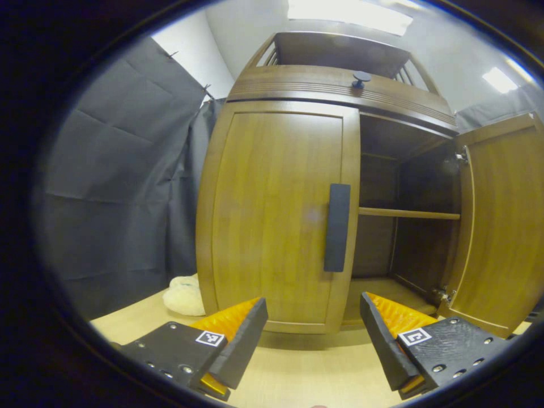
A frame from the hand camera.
### Camera distance of the round knob at (x=361, y=77), in centimeters? No need to be exact.
23 cm.

### From where this photo was taken, how far away is the point at (x=237, y=144), in centimeters? No need to be exact.
About 28 cm.

### What's the depth of the point at (x=303, y=100) in this frame, in centimeters? No need to be exact.
Its depth is about 27 cm.

